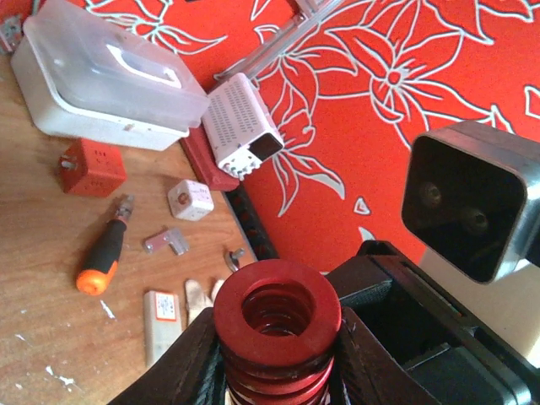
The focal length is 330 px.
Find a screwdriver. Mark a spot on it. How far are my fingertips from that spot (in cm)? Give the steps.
Where the fingertips would meet: pixel (278, 322), depth ≈ 9.5 cm
Screwdriver: pixel (99, 266), depth ≈ 39.1 cm
Forward = object depth - fingertip depth = 39.1 - 9.5 = 29.6 cm
Right of the fingertips ≈ -21.1 cm
Down from the fingertips ≈ 3.8 cm
Total distance = sqrt(forward^2 + right^2 + down^2) = sqrt(29.6^2 + (-21.1)^2 + 3.8^2) = 36.5 cm
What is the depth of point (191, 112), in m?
0.610
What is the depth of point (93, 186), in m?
0.456
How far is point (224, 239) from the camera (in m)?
0.699
